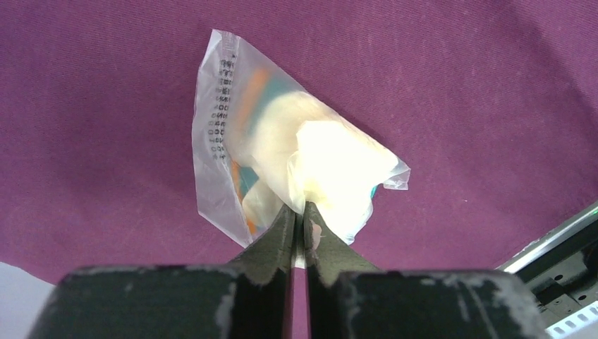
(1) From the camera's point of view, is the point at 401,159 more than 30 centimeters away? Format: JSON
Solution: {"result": false}
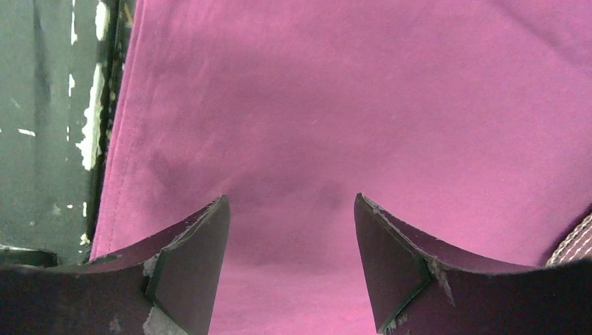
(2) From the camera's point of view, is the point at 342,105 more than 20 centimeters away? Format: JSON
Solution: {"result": false}
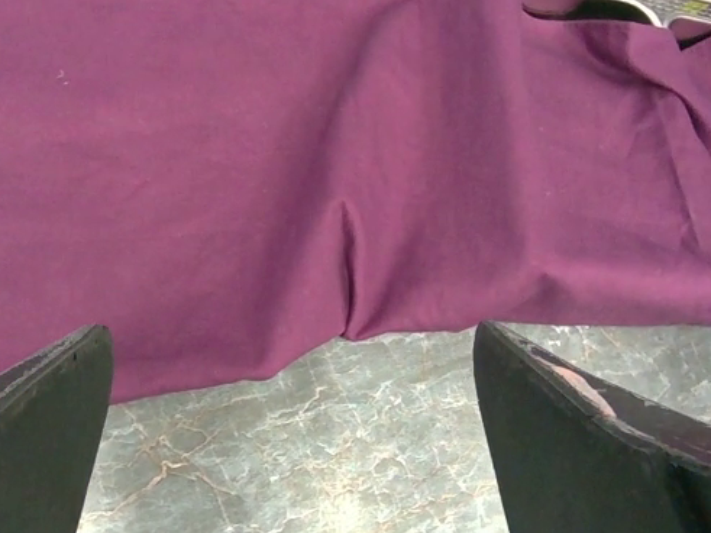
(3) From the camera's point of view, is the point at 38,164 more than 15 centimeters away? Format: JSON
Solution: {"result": true}
